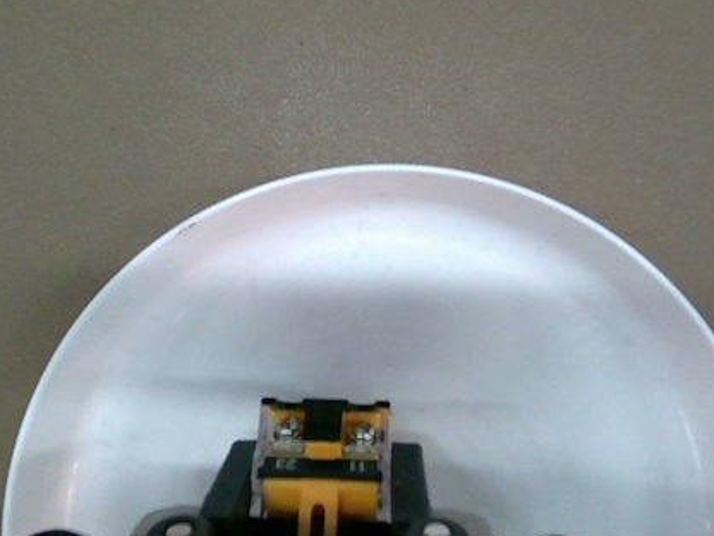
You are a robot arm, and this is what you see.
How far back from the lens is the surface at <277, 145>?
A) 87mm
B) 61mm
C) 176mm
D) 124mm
C)
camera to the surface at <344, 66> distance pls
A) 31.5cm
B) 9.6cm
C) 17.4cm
C)
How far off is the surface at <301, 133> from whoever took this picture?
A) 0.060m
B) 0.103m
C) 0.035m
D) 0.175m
D)
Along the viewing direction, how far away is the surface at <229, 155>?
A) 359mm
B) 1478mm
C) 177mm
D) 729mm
C)
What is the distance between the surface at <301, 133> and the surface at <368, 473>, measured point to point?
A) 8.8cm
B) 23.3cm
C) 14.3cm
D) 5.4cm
A)
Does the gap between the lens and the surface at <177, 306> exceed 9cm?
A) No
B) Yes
B)
